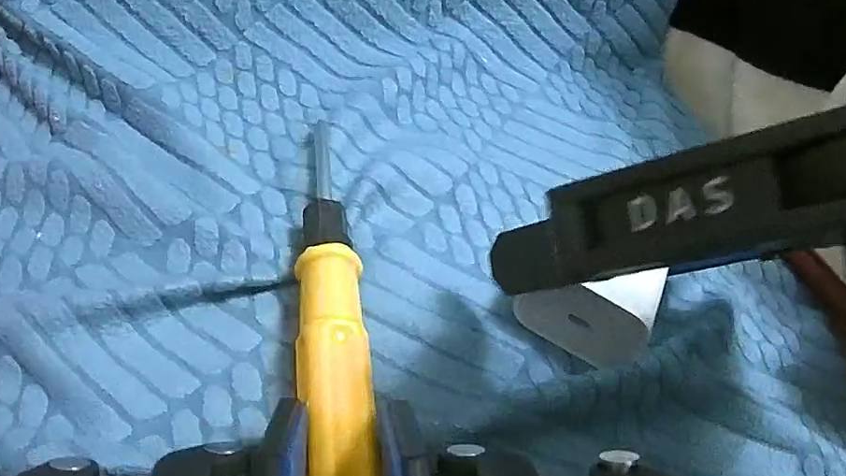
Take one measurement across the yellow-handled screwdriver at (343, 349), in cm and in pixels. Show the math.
True span ≈ 1.8 cm
Edge pixels: (296, 351), (369, 349)
Apparent span = √((369 − 296)² + (351 − 349)²) = 73 px
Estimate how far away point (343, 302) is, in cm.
18.4
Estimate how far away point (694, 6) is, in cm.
32.9
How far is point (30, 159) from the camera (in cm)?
22.3
